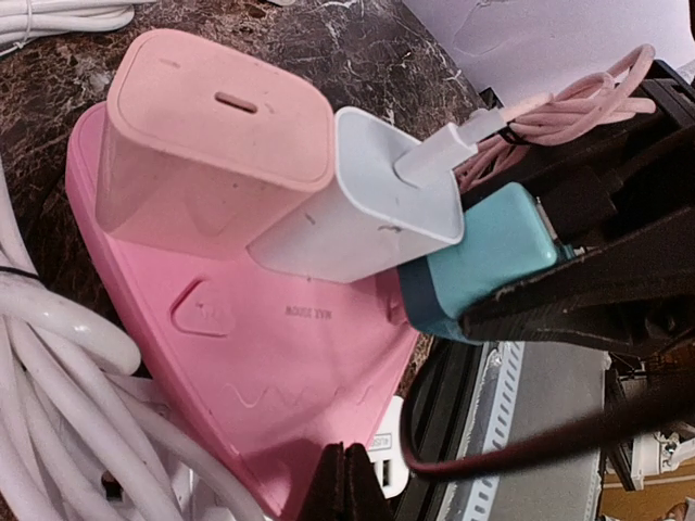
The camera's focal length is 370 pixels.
1. ok so the surface at (520, 197) and the surface at (45, 62), which one is further away from the camera in this shot
The surface at (45, 62)
2. Between the surface at (580, 228) and the surface at (304, 459), how far is it, in centimeters?
9.3 cm
3. Okay, the surface at (122, 375) versus the surface at (479, 41): which one's closer to the camera?
The surface at (122, 375)
4. What's the z-distance of the surface at (503, 90) from the camera, in centimeters?
52.4 cm
5. How far does the surface at (580, 228) lie from the point of view of this shot, in centimeters?
7.9 cm
6. How far does the camera sit from the surface at (304, 459), in centimeters?
9.1 cm
